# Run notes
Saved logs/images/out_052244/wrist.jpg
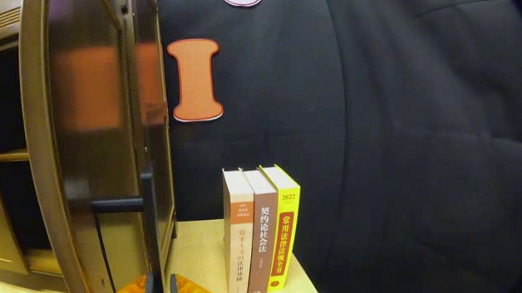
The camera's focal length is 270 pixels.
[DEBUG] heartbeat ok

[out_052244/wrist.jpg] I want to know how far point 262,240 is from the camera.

47.5 centimeters

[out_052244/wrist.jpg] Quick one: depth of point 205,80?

89.5 centimeters

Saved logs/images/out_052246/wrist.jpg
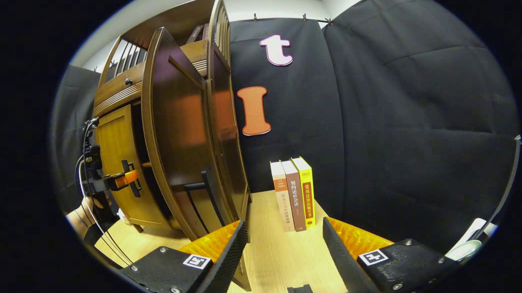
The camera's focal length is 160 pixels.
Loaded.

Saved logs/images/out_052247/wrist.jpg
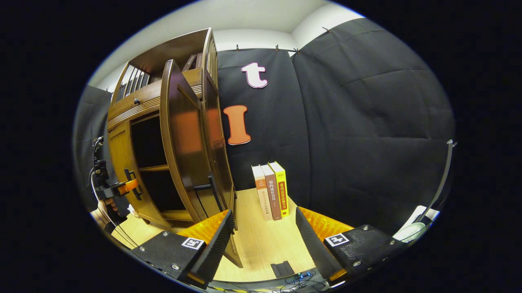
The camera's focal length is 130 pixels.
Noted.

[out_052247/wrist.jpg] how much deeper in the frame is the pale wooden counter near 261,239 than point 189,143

20.9 centimeters

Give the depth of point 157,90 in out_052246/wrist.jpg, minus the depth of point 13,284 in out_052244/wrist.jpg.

-22.4 centimeters

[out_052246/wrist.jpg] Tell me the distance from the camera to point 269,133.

97.4 centimeters

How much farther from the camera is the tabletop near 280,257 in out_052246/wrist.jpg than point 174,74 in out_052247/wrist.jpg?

27.4 centimeters

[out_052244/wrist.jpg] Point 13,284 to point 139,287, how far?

66.8 centimeters

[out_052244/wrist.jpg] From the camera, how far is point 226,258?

59.9 centimeters

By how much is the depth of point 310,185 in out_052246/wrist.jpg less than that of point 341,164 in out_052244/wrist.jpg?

56.6 centimeters

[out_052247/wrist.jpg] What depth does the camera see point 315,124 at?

99.1 centimeters

